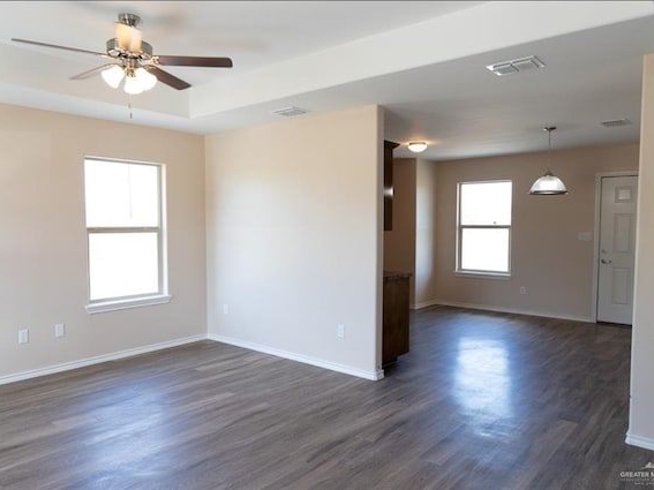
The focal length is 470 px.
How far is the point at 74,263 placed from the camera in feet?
15.0

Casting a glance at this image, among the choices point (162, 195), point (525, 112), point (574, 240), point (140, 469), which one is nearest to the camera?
point (140, 469)

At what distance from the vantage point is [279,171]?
498 centimetres

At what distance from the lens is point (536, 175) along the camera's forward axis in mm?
7183

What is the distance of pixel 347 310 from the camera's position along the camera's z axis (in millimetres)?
4474

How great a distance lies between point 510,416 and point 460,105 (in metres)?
2.66

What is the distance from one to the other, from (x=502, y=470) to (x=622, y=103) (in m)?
3.44

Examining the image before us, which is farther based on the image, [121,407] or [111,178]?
[111,178]

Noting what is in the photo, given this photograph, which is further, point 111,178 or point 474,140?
point 474,140

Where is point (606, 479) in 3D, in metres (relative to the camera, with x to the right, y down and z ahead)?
(1.57, 1.31, 2.65)

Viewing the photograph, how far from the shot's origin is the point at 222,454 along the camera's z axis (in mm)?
2877

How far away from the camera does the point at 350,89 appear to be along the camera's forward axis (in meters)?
3.71

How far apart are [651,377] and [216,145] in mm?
4734

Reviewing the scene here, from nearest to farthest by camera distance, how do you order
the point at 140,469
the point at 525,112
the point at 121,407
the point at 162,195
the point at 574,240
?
the point at 140,469 → the point at 121,407 → the point at 525,112 → the point at 162,195 → the point at 574,240

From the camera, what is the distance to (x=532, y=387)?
4106mm

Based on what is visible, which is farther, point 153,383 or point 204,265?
point 204,265

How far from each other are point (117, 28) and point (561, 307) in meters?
6.82

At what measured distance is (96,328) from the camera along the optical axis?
474cm

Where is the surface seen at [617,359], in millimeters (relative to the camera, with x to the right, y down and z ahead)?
(3056, 1201, 4977)

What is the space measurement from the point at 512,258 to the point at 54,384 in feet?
21.2

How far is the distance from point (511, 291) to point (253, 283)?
174 inches

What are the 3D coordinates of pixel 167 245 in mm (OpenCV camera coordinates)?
(-1843, 0, 5360)

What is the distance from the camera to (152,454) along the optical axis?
9.39 ft
